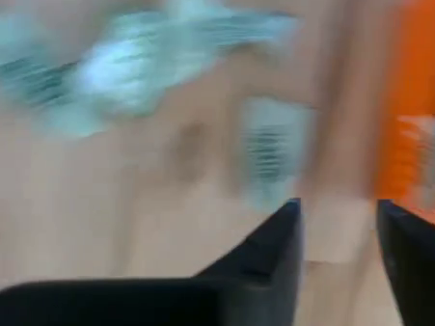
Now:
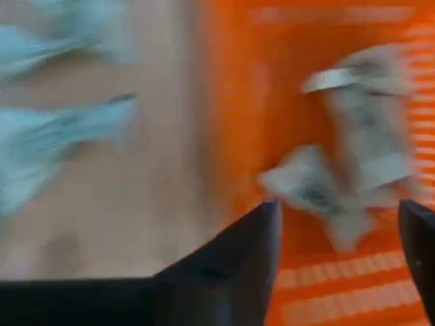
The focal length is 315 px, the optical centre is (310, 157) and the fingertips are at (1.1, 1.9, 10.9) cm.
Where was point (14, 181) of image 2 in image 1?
[180, 62]
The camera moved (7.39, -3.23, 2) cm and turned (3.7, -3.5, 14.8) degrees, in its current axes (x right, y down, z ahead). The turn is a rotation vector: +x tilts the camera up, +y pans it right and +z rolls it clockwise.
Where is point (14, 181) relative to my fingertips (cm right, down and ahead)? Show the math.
Same point in image 1: (180, 62)
Lens distortion: small
Corrected for the turn = (180, 62) rotated by (-3.7, 3.5, -14.8) degrees = (187, 118)
Disparity in x = 187 − 14 = 173 px
Pixels from centre = 187 − 310 = -123 px
Depth = (focal length × move right − pixels from centre × move ahead) / disparity = (315 × 7.39 − (-123) × 2) / 173 = (2327.85 − (-246)) / 173 = 2573.85 / 173 = 14.9 cm
Right of the camera ≈ -14.2 cm
Down from the camera ≈ 1.2 cm
Offset = (right, down, depth) − fingertips = (-14.2, 1.2, 14.9) − (1.1, 1.9, 10.9) = (-15.3, -0.7, 4.0) cm
Would the fingertips close on that exact spot? no
